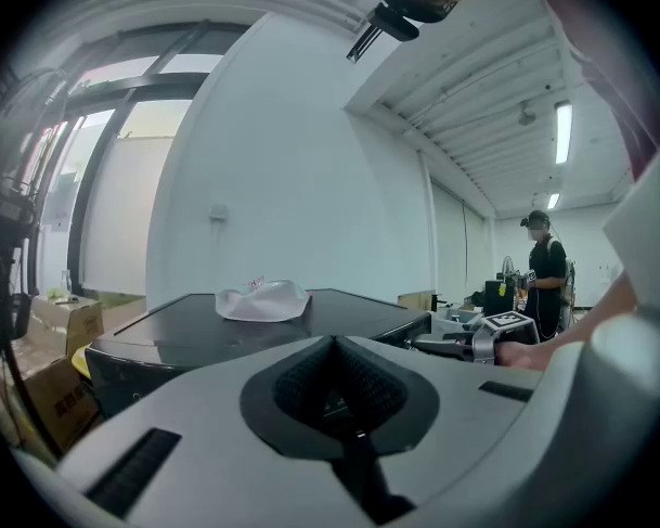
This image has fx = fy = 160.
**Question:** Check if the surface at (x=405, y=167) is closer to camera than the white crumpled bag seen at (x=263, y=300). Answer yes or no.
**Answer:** no

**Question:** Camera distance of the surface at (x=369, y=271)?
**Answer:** 1.28 m

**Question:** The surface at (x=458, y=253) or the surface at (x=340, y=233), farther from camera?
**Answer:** the surface at (x=458, y=253)

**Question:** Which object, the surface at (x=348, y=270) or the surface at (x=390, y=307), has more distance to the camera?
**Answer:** the surface at (x=348, y=270)

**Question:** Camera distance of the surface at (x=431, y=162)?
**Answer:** 1.96 m

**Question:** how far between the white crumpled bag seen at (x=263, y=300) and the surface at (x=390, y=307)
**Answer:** 0.28 m

